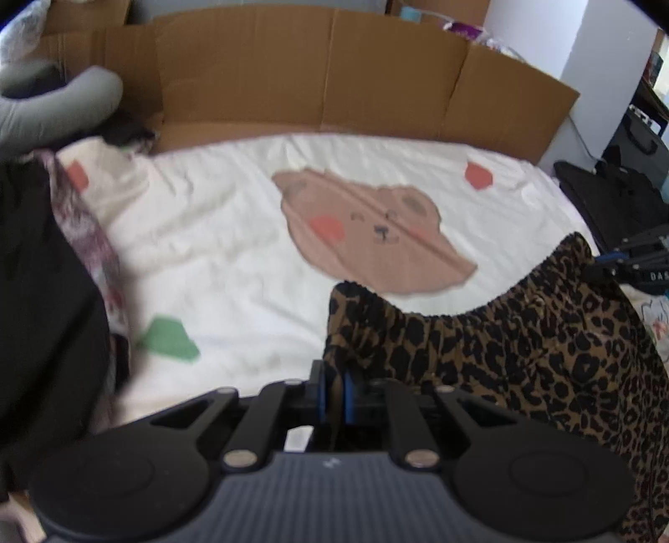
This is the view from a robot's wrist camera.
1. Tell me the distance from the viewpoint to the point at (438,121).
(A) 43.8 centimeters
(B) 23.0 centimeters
A
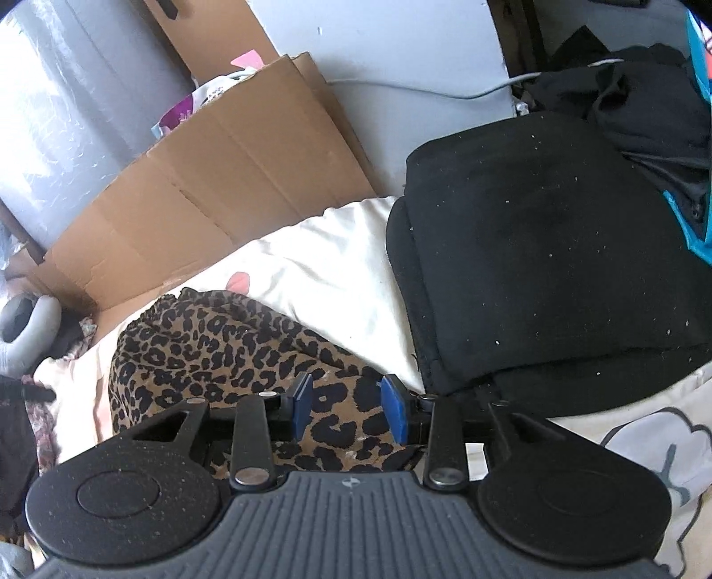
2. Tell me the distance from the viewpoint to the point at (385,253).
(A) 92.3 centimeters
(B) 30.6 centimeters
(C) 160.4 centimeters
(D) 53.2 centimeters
B
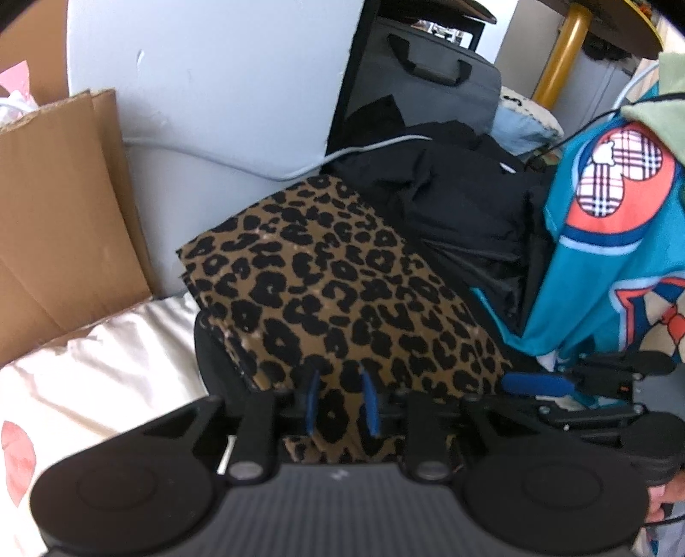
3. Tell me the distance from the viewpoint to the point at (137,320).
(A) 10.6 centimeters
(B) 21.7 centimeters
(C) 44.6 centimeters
B
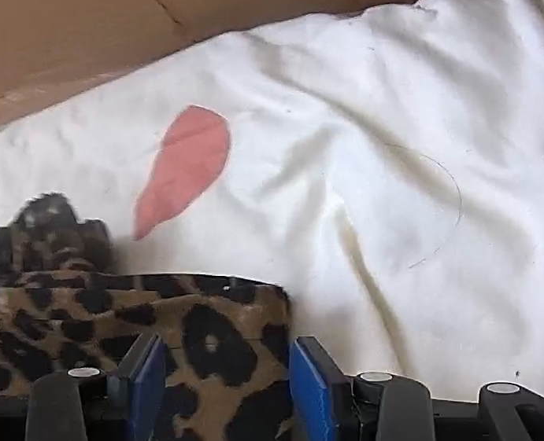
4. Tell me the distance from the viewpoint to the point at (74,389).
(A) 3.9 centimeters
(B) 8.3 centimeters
B
